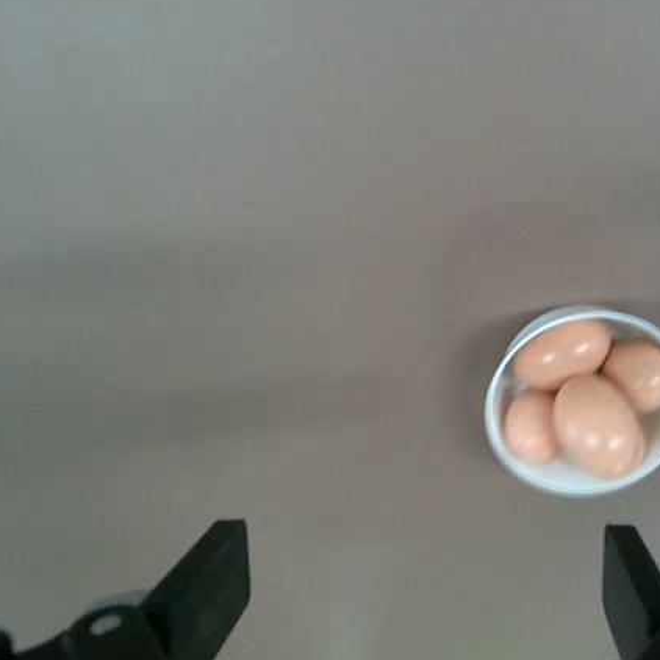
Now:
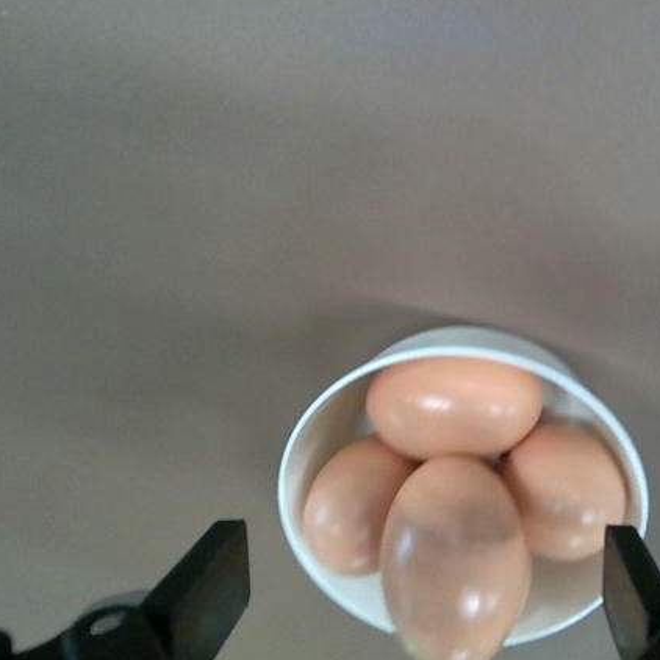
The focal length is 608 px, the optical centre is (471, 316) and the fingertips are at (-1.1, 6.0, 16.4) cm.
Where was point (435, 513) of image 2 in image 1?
[578, 409]
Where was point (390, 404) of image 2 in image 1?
[528, 368]
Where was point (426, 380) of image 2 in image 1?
[541, 347]
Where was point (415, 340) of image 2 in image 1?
[526, 329]
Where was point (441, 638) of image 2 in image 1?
[607, 463]
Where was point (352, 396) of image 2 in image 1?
[507, 373]
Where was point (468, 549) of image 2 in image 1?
[602, 418]
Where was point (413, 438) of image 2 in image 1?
[548, 379]
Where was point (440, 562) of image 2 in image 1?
[592, 430]
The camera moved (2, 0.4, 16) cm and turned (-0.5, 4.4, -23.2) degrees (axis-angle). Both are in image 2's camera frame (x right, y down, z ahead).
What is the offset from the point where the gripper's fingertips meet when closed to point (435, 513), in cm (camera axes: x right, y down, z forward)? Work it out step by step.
In image 1: (578, 409)
Lens distortion: small
Corrected for the turn = (578, 409) rotated by (0.5, -4.4, 23.2) degrees = (488, 428)
Parallax in y = 428 - 513 = -85 px
Pixels from centre = 428 - 316 = 112 px
Depth = (focal length * move down - pixels from centre * move ahead) / parallax = (608 * 0.4 - 112 * 16) / (-85) = (243.2 - 1792) / (-85) = -1548.8 / (-85) = 18.2 cm
Right of the camera = (x - centre x) * depth / focal length = (435 - 471) * 18.2 / 608 = -1.1 cm
Down from the camera = (y - centre y) * depth / focal length = (513 - 316) * 18.2 / 608 = 5.9 cm
From the fingertips = (right, down, depth) - fingertips = (-1.1, 5.9, 18.2) - (-1.1, 6.0, 16.4) = (0.0, -0.1, 1.8) cm
If I closed now, would that point be between the fingertips? no
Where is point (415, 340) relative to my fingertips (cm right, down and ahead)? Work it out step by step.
In image 1: (526, 329)
Lens distortion: small
Corrected for the turn = (526, 329) rotated by (0.5, -4.4, 23.2) degrees = (472, 335)
Parallax in x = 472 - 415 = 57 px
Pixels from centre = 472 - 471 = 1 px
Depth = (focal length * move right - pixels from centre * move ahead) / parallax = (608 * 2 - 1 * 16) / 57 = (1216 - 16) / 57 = 1200 / 57 = 21.1 cm
Right of the camera = (x - centre x) * depth / focal length = (415 - 471) * 21.1 / 608 = -1.9 cm
Down from the camera = (y - centre y) * depth / focal length = (340 - 316) * 21.1 / 608 = 0.8 cm
From the fingertips = (right, down, depth) - fingertips = (-1.9, 0.8, 21.1) - (-1.1, 6.0, 16.4) = (-0.8, -5.2, 4.7) cm
If I closed now, would that point be between the fingertips? no
